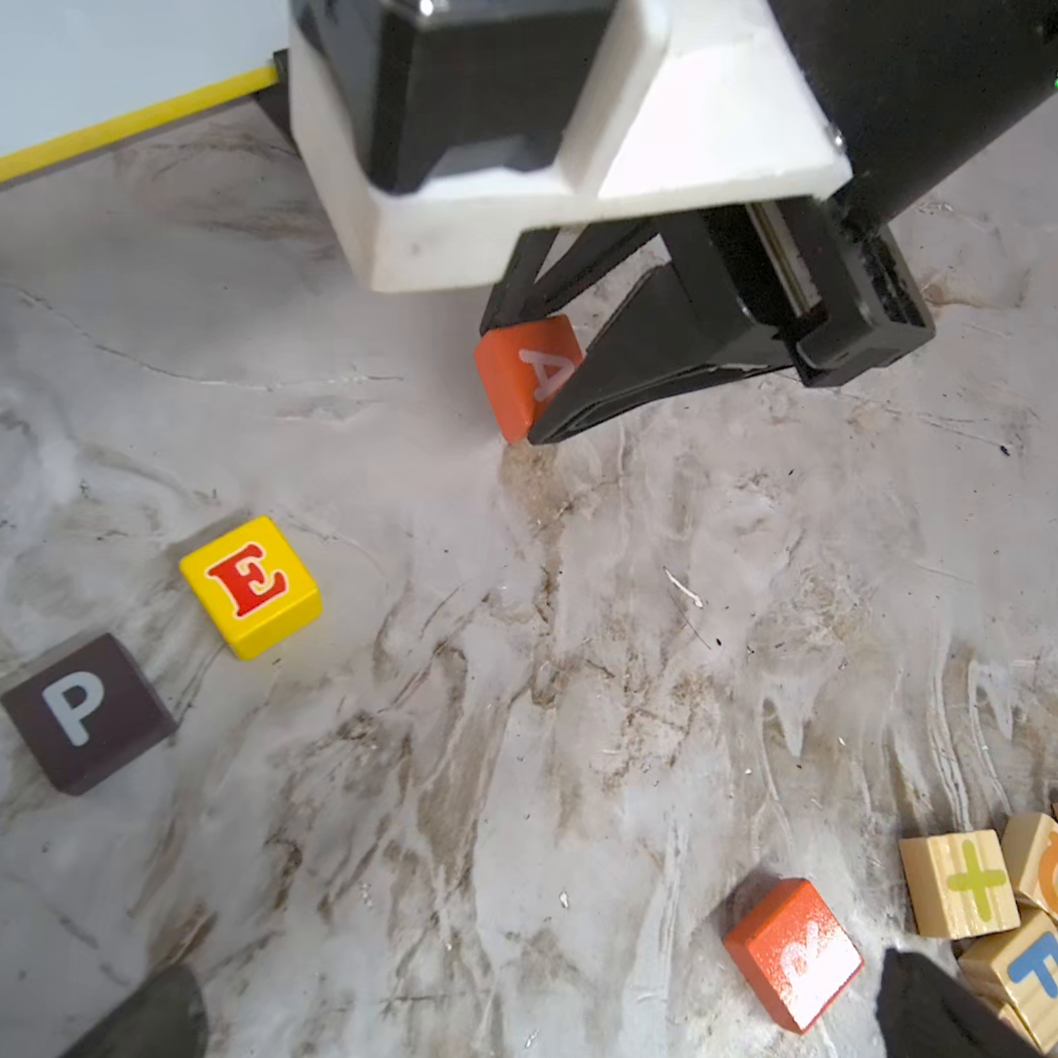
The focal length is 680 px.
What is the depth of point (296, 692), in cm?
20.9
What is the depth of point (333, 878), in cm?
19.5
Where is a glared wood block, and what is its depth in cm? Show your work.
Pixel: (958, 873)
Edge pixels: (910, 893), (1008, 874)
Span in the image = √((1008 − 910)² + (893 − 874)²) = 100 px
Physical span ≈ 3.4 cm
Distance from the camera = focal length × physical span / span in the image = 680 × 3.4 / 100 = 23.1 cm
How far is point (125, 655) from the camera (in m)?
0.189
